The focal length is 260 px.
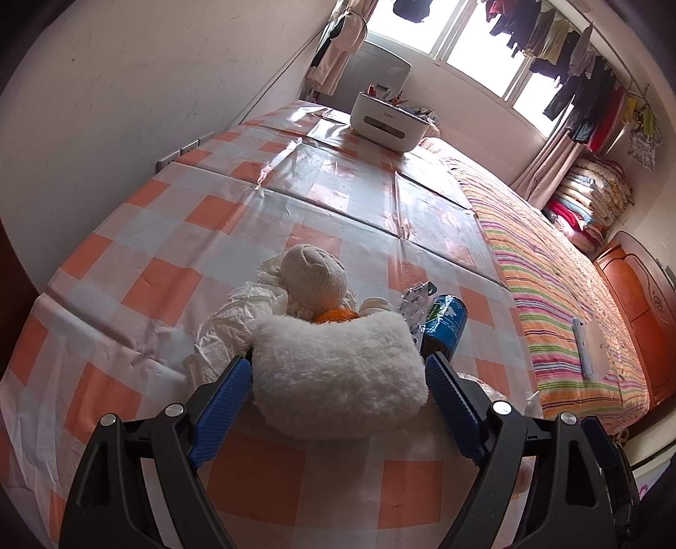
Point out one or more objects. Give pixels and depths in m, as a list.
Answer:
- checked tablecloth [169,237]: 0.210 m

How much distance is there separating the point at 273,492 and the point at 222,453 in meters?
0.040

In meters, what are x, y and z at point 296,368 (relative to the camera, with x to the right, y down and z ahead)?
(-0.019, 0.037, 0.114)

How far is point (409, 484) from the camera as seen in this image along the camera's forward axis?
0.146 m

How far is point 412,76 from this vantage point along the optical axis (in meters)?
1.744

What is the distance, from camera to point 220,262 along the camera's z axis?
0.707 ft

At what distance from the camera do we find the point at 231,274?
0.696ft

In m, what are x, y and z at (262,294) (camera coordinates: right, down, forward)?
(-0.051, 0.005, 0.168)

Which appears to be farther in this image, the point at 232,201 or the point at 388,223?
the point at 388,223

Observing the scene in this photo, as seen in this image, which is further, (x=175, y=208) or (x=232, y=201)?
(x=232, y=201)

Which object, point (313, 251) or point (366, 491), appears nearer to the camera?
point (366, 491)

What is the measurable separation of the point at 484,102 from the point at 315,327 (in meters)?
2.815

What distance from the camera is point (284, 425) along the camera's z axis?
0.364ft

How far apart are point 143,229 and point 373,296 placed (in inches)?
9.74

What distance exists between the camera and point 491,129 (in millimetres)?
1905

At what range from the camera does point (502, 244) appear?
52.9 cm

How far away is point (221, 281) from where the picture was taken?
0.204m

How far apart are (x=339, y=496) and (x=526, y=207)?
146.8 centimetres
